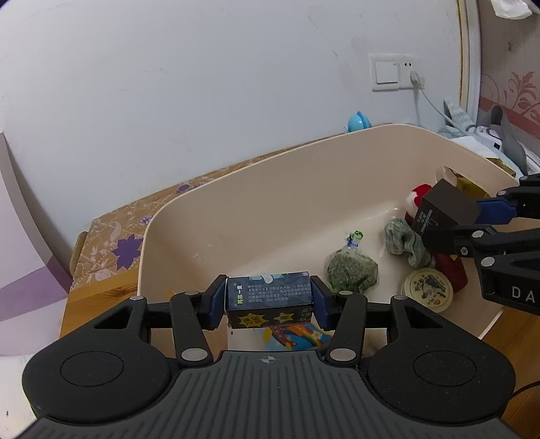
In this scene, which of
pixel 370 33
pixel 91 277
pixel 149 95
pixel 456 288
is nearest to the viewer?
pixel 456 288

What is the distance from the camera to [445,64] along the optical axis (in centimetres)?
48.4

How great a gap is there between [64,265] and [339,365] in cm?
63.8

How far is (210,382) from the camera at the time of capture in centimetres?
5.0

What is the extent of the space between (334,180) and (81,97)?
44.2 cm

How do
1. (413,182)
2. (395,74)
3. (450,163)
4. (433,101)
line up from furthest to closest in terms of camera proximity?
(433,101) > (395,74) > (413,182) > (450,163)

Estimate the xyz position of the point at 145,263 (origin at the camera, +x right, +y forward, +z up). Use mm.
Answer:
(-84, 155, -29)

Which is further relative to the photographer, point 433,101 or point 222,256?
point 433,101

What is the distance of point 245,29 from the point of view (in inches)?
13.63

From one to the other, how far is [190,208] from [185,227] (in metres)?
0.018

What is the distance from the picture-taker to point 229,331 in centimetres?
21.0

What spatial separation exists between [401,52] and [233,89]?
0.418 metres

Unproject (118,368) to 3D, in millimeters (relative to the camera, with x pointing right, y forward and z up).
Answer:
(-39, 48, -38)

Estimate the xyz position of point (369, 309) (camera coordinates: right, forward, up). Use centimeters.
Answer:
(4.1, 9.2, -3.6)

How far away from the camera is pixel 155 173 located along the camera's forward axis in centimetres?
45.3

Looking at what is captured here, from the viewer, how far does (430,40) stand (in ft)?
1.414

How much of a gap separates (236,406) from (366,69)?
59.5 centimetres

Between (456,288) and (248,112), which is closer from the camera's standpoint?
(456,288)

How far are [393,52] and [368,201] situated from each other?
43.3 centimetres

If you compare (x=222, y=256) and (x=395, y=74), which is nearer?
(x=222, y=256)

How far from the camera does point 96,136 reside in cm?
36.7

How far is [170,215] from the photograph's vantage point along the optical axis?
202mm

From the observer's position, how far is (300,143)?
1.686 feet
